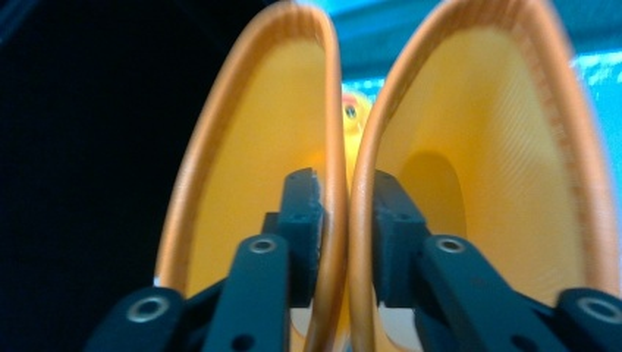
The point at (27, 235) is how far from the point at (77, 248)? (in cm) ~14.7 centimeters
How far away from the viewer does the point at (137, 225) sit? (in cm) Around 122.7 centimeters.
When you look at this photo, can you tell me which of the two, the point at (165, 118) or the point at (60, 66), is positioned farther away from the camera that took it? Looks like the point at (165, 118).
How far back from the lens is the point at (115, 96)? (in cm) The camera is 110.2 centimeters from the point at (115, 96).
